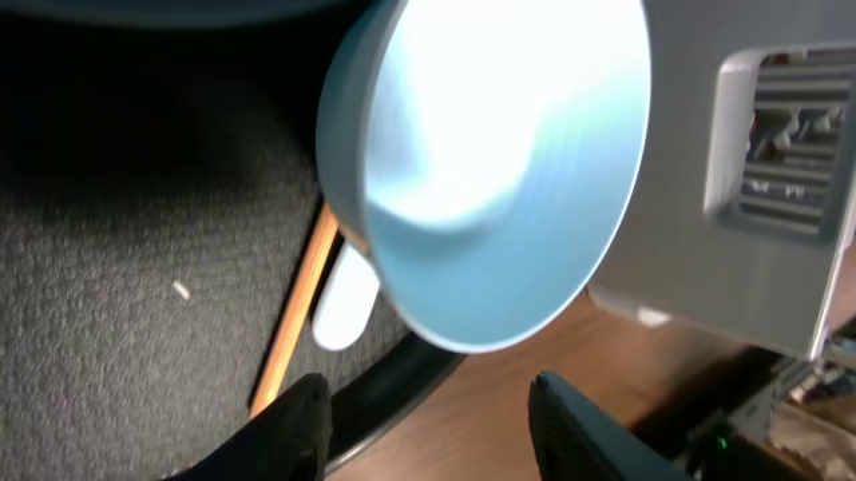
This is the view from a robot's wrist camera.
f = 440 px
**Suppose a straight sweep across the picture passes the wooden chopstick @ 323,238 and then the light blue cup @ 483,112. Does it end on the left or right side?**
Right

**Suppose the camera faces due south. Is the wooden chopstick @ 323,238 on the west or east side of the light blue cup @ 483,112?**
East

